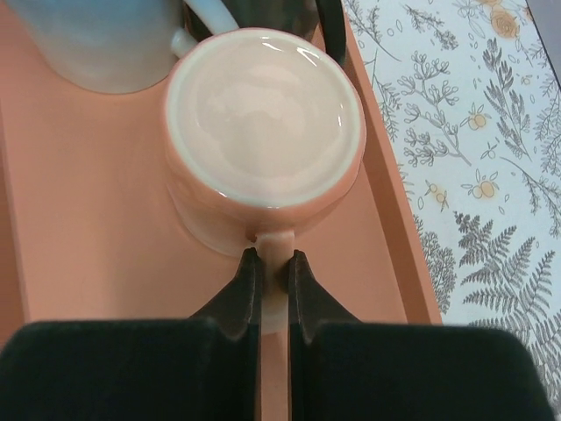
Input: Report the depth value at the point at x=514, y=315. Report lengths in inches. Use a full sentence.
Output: The point at x=514, y=315 lies at roughly 10 in from the camera.
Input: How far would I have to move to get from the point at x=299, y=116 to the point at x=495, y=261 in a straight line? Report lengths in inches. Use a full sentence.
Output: Going straight from the point at x=299, y=116 to the point at x=495, y=261 covers 8 in.
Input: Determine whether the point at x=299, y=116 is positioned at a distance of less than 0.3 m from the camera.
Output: Yes
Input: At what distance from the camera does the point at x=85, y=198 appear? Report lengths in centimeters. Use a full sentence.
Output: From where the picture was taken, the point at x=85, y=198 is about 19 cm away.
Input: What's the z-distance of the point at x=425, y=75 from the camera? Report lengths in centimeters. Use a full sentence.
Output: Relative to the camera, the point at x=425, y=75 sits at a depth of 28 cm.
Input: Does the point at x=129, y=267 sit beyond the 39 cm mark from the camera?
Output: No
